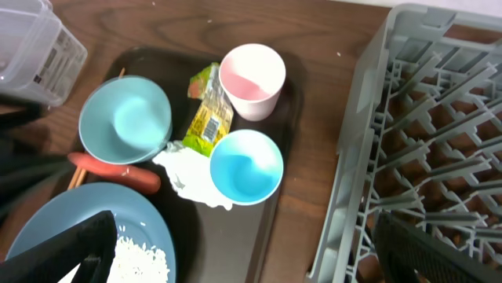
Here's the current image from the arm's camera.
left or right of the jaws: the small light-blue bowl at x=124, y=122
left
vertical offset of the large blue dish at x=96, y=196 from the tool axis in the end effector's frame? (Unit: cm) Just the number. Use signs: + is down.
12.2
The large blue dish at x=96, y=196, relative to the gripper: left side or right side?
left
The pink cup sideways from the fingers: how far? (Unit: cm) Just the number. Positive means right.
0.3
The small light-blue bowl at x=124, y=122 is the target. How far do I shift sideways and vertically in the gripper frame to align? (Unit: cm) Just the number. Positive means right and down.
-17.9, 5.6
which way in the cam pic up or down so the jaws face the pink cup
up
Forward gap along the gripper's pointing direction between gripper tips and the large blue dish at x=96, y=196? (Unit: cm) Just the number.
18.1
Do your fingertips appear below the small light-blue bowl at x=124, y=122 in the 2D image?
yes
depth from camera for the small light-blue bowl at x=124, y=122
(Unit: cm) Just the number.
36.3
